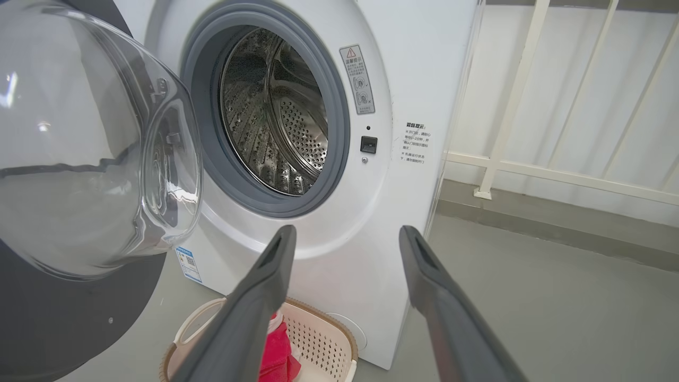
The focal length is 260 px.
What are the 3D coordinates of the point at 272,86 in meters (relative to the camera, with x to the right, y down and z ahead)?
(-0.197, -0.377, 0.758)

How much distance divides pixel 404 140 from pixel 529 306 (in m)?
0.704

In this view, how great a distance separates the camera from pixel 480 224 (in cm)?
109.3

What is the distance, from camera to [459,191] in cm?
119.6

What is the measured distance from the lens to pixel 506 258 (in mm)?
917

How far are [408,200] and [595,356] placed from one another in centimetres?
67.1

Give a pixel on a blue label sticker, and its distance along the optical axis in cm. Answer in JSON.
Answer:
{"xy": [188, 263], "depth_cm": 68.8}

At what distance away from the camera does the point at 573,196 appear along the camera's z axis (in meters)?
1.114

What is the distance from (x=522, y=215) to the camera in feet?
3.404

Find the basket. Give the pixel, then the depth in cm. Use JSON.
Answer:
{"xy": [318, 339], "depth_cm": 51.3}

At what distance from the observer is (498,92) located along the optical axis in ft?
3.370

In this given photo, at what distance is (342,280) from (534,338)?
1.781ft

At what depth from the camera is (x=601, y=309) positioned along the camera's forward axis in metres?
0.712

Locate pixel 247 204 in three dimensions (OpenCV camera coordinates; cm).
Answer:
(-18.0, -1.9, 50.7)

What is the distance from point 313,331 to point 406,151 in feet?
1.277

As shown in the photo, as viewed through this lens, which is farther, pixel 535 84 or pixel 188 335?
pixel 535 84

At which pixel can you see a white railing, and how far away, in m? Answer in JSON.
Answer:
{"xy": [518, 86], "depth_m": 0.938}

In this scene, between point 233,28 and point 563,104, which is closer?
point 233,28

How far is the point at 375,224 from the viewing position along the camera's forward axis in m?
0.380

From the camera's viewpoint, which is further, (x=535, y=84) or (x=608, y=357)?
(x=535, y=84)
